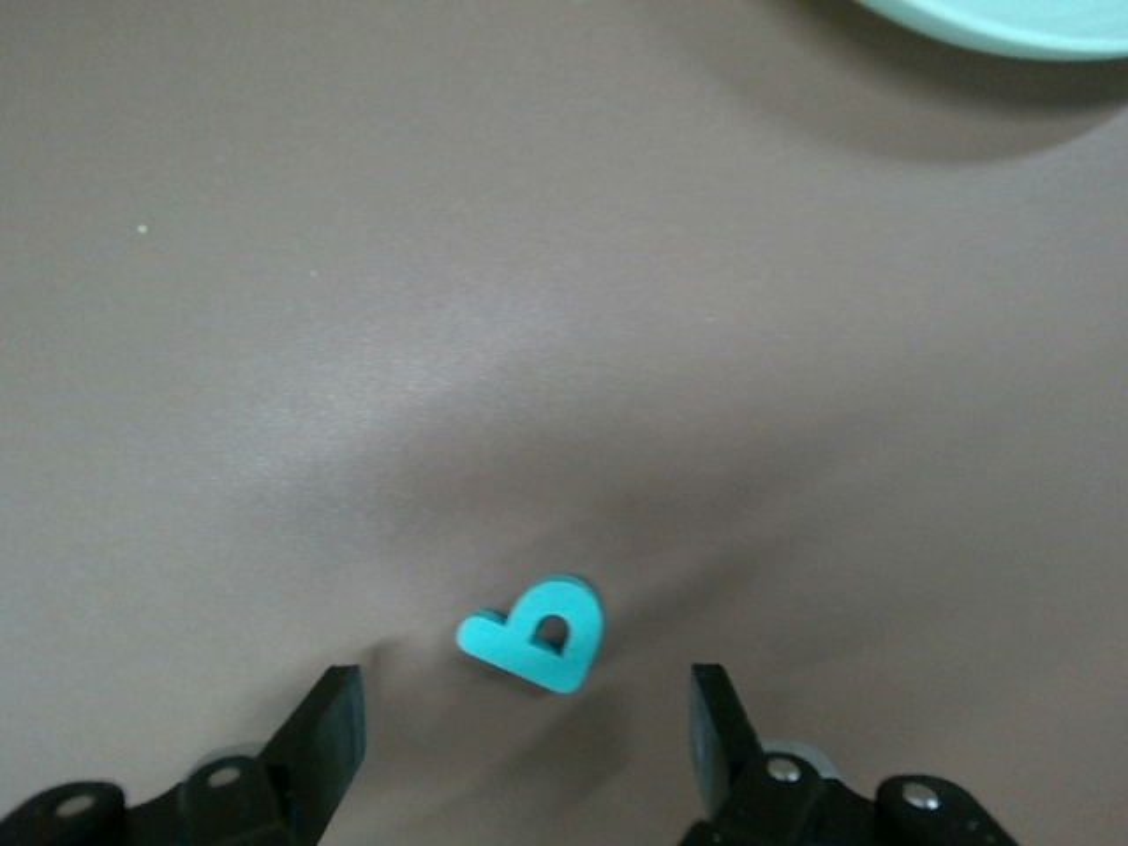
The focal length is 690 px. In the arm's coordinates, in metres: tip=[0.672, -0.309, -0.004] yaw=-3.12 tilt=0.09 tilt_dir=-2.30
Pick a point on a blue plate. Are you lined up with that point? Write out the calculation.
Blue plate: at (1060, 30)
Where the gripper would land: (526, 686)
Offset right in the image ≈ 0.130 m
Offset up in the image ≈ 0.155 m
Image right, in the arm's axes = (cos(yaw), sin(yaw)) = (cos(-3.12), sin(-3.12)) = (-1.000, -0.022)
Image up, in the arm's axes = (-sin(yaw), cos(yaw)) = (0.022, -1.000)
Move = offset right × image right + offset up × image up = 0.130 × (-1.000, -0.022) + 0.155 × (0.022, -1.000) = (-0.127, -0.158) m
New position = tip + move = (0.672, -0.309) + (-0.127, -0.158) = (0.545, -0.467) m
Distance to move = √((-0.127)² + (-0.158)²) = 0.203 m
Lined up (within 0.02 m)? 0.203 ≥ 0.02, so no
